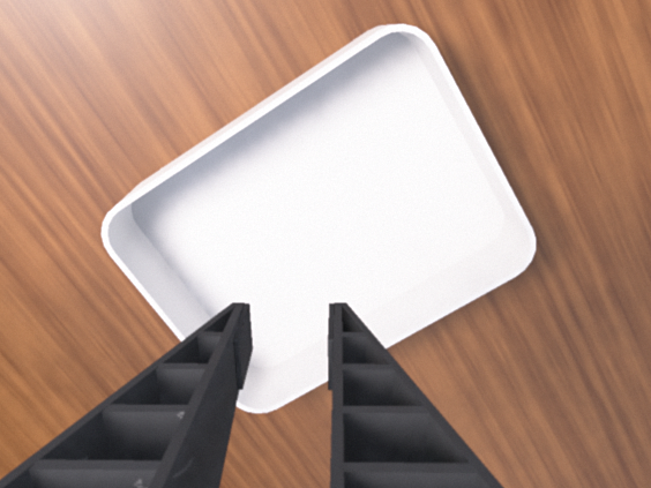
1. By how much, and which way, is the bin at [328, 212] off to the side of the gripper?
right 0.6 cm
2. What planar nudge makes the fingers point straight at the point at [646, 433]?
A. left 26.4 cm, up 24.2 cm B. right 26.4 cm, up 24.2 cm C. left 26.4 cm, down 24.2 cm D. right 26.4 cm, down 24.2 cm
D. right 26.4 cm, down 24.2 cm
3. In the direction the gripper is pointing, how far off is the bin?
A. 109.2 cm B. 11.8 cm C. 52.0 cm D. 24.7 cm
D. 24.7 cm
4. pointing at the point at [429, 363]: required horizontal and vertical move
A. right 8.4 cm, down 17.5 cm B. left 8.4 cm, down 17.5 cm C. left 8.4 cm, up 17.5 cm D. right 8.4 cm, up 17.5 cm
A. right 8.4 cm, down 17.5 cm
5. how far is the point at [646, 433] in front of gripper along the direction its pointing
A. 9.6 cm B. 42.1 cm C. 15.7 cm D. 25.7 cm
D. 25.7 cm
